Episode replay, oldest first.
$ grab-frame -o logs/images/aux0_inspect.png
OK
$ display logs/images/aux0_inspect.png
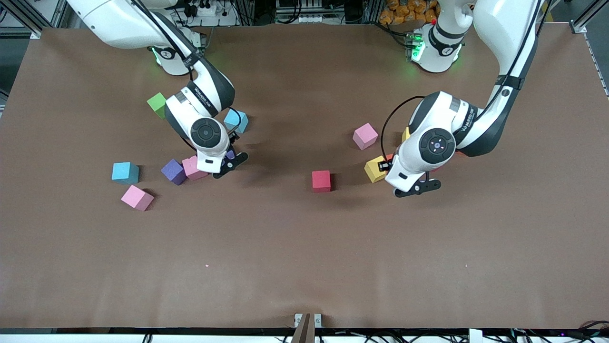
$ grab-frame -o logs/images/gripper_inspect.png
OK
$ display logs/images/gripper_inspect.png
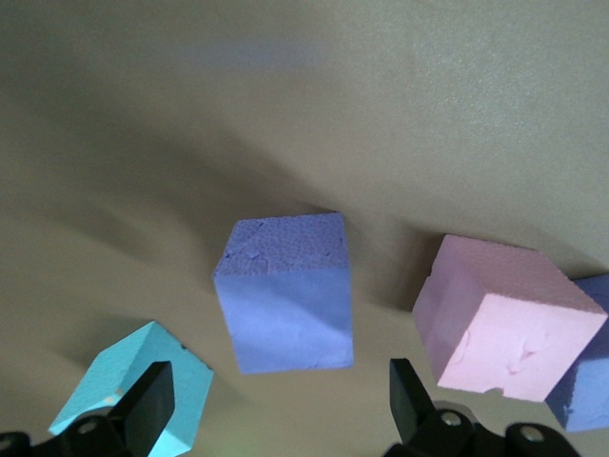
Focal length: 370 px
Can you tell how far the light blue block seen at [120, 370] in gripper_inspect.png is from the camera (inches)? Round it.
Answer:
around 9 inches
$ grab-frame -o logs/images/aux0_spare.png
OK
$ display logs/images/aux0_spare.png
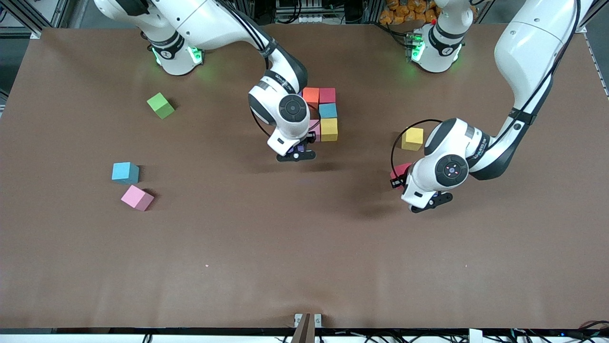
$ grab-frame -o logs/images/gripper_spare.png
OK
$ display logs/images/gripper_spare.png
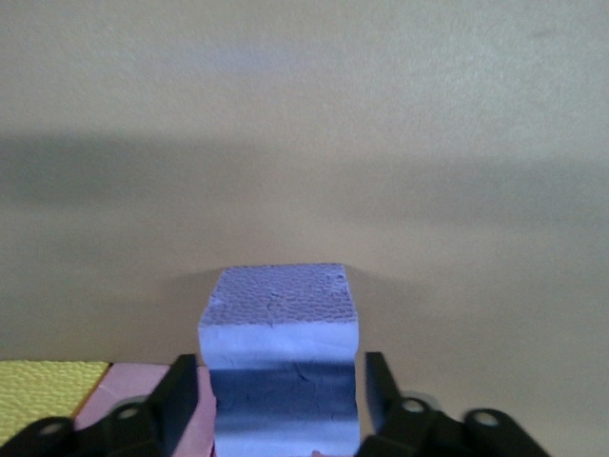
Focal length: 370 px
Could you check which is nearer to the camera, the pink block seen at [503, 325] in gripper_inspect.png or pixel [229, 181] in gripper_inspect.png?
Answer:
the pink block seen at [503, 325] in gripper_inspect.png
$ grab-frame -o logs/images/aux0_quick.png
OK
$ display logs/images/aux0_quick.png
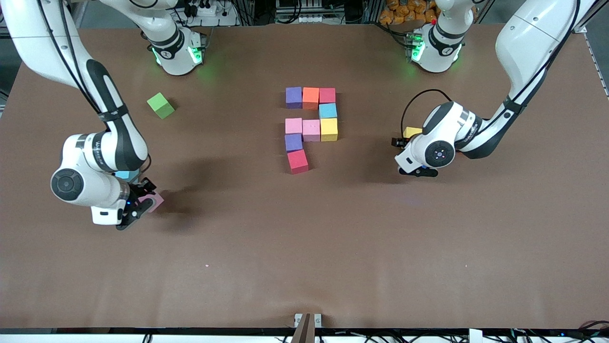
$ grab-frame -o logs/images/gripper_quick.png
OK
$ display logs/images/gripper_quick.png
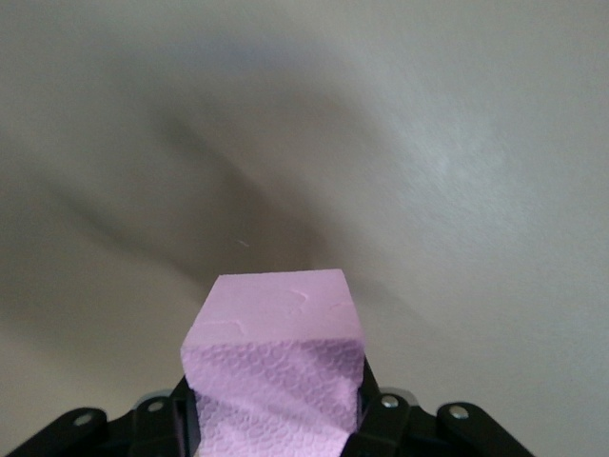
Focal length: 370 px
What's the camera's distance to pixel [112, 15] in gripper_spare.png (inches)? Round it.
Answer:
around 6 inches
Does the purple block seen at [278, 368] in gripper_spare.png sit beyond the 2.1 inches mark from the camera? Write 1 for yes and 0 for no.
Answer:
1
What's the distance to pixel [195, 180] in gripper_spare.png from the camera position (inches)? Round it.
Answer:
around 7 inches
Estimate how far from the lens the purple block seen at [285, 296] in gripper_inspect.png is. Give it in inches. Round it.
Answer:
around 6 inches
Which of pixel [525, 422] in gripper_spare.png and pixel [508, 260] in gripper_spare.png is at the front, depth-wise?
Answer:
pixel [508, 260] in gripper_spare.png
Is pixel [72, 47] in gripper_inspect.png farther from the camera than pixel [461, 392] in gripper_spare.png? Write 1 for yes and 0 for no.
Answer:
0
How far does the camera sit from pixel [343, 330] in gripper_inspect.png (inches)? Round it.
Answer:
around 7 inches
